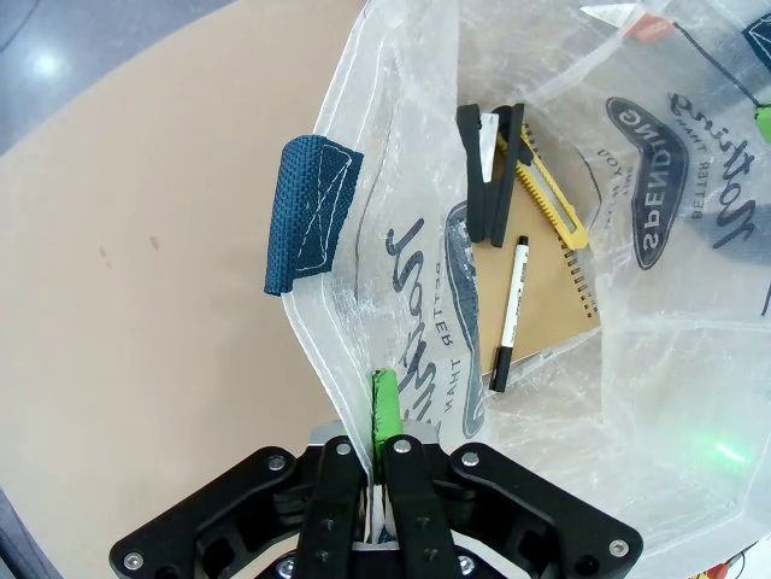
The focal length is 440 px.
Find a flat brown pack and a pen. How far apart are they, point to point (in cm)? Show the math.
Flat brown pack: pixel (548, 291), depth ≈ 37.2 cm
Pen: pixel (508, 316), depth ≈ 35.8 cm
Difference across the image ≈ 4.7 cm
Depth difference = 37.2 - 35.8 = 1.4 cm
Distance = √(difference across the image² + depth difference²) = √(4.7² + 1.4²) = 4.9 cm
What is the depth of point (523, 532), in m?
0.088
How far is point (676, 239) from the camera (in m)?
0.238
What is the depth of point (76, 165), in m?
0.338
